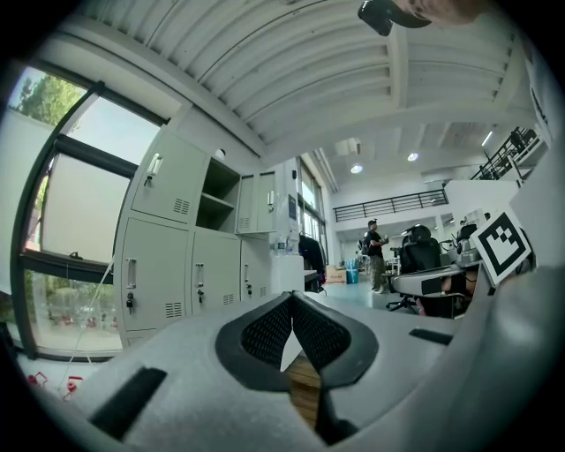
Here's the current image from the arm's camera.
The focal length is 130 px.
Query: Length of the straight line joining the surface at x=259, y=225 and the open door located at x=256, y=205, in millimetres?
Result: 135
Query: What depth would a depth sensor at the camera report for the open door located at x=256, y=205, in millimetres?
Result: 811
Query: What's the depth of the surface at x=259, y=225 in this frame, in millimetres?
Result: 775
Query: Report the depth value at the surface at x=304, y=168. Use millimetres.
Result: 4649
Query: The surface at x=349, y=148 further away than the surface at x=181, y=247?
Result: yes
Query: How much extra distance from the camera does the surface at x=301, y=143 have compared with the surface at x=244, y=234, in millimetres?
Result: 714
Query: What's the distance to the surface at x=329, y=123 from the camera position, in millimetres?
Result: 1324
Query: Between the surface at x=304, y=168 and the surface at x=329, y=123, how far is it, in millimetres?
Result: 3447
